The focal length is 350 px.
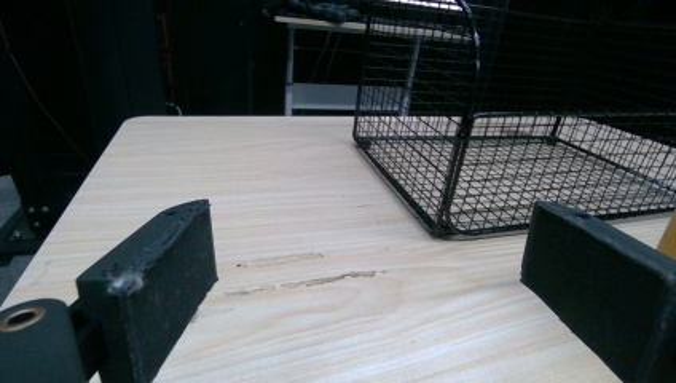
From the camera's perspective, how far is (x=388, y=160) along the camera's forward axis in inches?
15.46

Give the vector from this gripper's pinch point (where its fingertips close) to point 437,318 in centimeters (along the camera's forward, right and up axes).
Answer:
(8.5, 4.8, -6.5)

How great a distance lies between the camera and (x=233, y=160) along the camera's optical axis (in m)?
0.358

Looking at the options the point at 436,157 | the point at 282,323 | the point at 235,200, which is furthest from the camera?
the point at 436,157

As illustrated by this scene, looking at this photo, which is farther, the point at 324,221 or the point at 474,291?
the point at 324,221

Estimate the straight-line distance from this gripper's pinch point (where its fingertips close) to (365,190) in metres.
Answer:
0.214

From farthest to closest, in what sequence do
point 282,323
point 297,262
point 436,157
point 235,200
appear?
1. point 436,157
2. point 235,200
3. point 297,262
4. point 282,323

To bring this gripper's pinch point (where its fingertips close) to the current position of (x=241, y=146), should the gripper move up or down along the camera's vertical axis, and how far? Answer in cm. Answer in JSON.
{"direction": "up", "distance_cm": 5.9}

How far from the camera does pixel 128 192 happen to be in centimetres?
28.6

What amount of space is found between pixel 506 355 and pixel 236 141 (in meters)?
0.337

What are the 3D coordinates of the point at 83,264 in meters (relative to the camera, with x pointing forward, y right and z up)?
(0.208, -0.154, -0.044)

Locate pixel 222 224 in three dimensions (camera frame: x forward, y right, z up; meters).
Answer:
(0.260, -0.087, -0.024)

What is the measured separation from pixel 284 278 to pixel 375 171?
0.606ft

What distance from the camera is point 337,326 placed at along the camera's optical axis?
0.187 m

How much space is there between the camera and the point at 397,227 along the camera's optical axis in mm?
278

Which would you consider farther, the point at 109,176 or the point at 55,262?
the point at 109,176

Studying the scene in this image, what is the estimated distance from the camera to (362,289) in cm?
21.3

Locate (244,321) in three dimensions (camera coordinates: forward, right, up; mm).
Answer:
(184, -50, -69)

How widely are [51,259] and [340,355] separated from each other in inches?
7.29

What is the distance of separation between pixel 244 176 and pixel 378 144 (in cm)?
17.6

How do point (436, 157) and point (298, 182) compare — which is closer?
point (298, 182)

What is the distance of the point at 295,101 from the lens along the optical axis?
2.208 m

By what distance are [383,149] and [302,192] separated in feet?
0.481

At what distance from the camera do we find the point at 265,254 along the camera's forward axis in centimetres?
23.4

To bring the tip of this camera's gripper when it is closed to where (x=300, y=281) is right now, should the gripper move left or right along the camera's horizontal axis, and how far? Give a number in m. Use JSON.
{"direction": "left", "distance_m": 0.033}

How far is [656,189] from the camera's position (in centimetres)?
39.4

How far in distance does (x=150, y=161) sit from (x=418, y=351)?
11.75 inches
